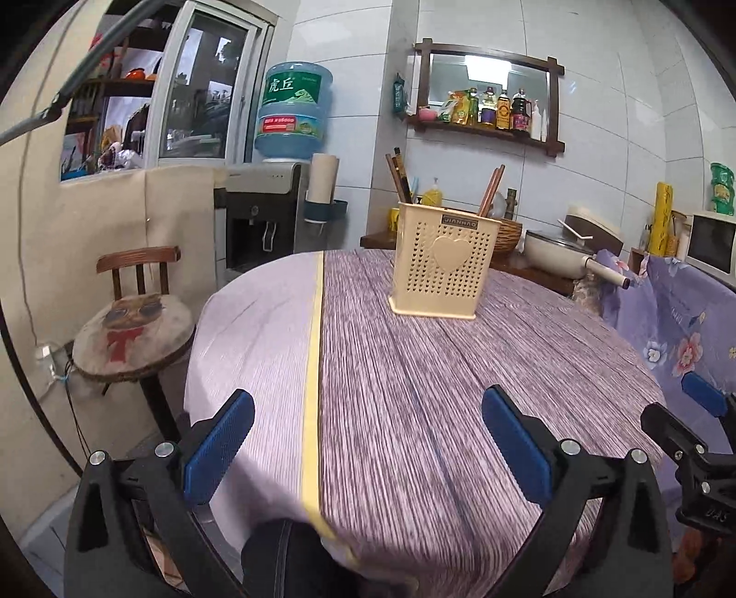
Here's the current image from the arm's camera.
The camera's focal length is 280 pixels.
camera-to-point 590,346 distance (cm) = 36.0
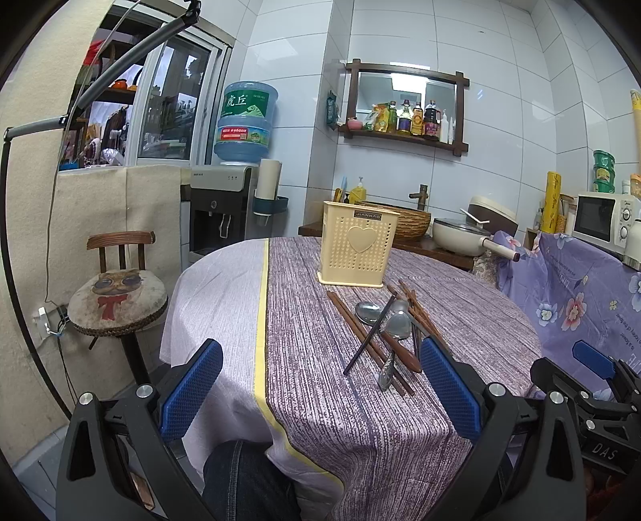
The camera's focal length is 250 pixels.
camera-to-point 390,189 distance (cm) = 135.5
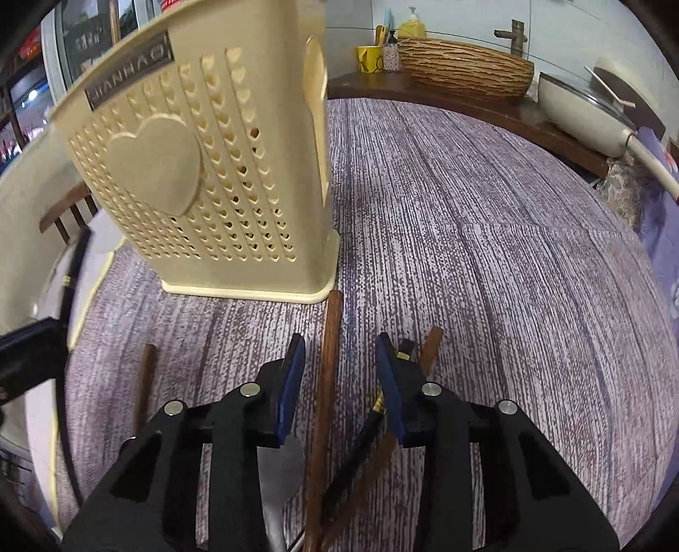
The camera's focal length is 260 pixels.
camera-to-point 341,201 distance (cm) = 21.0
